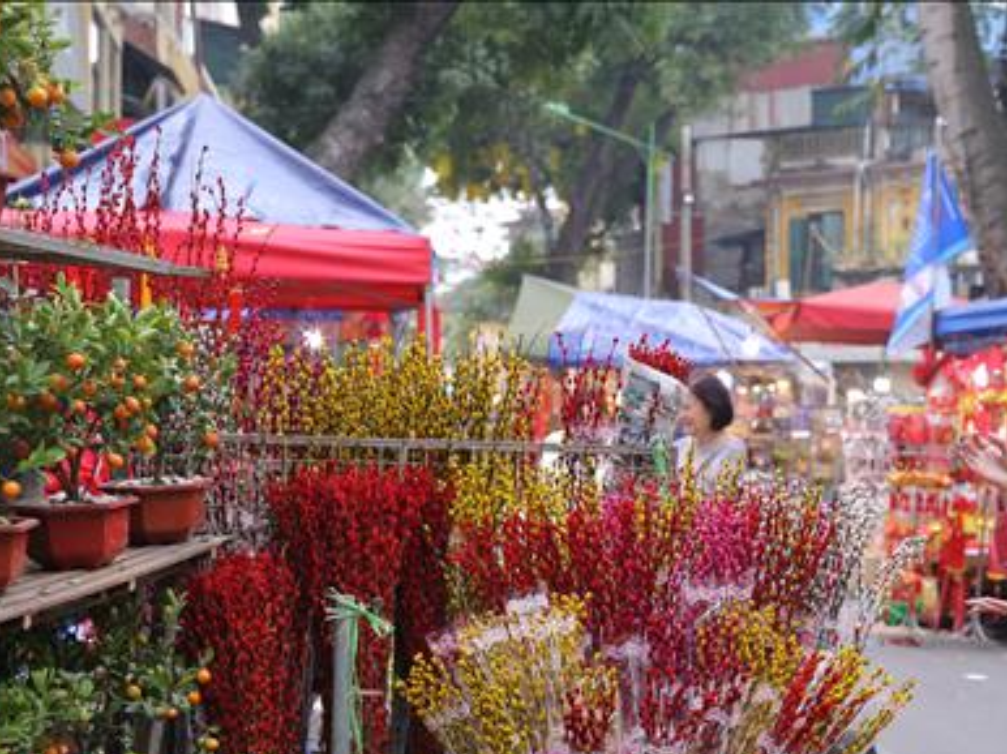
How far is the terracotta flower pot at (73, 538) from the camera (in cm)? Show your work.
Edges: (17, 511), (130, 500)
Real span ≈ 24.5 cm
Span in pixels = sqrt((130 - 17)^2 + (511 - 500)^2) = 114 px
Focal length ≈ 1860 px
Depth = focal length * real span / span in pixels = 1860 * 24.5 / 114 = 399.7 cm
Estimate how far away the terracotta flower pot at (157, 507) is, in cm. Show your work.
Edges: (115, 489), (208, 489)
Real span ≈ 23.1 cm
Span in pixels = 208 - 115 = 93 px
Depth = focal length * real span / span in pixels = 1860 * 23.1 / 93 = 462.0 cm
